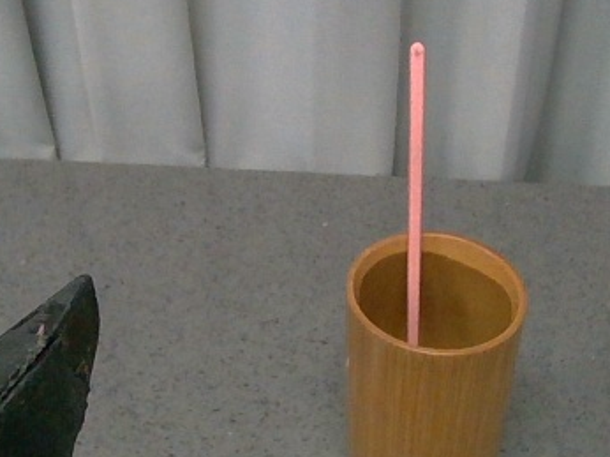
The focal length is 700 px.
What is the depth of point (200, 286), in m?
0.512
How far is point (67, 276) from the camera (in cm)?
52.3
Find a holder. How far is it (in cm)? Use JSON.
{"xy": [436, 383], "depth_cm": 30.2}
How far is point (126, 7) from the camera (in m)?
0.567
